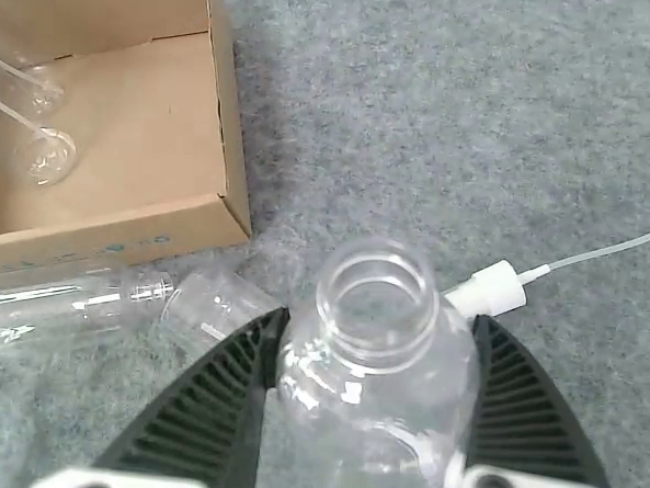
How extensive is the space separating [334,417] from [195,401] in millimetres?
31

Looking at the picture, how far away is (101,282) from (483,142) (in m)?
0.23

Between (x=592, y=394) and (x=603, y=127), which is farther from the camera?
(x=603, y=127)

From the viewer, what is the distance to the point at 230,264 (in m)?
0.28

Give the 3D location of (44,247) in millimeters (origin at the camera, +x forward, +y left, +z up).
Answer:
(234, 129, -2)

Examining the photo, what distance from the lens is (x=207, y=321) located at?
0.26m

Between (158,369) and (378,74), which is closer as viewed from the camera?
(158,369)

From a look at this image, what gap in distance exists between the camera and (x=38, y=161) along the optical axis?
12.56 inches

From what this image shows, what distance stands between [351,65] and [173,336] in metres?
0.21

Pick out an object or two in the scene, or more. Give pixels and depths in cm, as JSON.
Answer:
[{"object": "open-necked bottle", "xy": [373, 355], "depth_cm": 10.4}]

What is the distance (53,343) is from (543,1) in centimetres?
37.7

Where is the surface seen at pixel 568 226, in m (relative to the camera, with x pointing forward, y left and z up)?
(0.272, -0.136, 0.010)

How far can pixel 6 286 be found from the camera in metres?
0.26

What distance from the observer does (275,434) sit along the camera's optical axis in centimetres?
23.6

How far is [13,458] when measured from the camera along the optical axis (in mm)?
250

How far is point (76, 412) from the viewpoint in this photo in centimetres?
25.6

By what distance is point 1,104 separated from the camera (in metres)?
0.32

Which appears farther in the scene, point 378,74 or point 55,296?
point 378,74
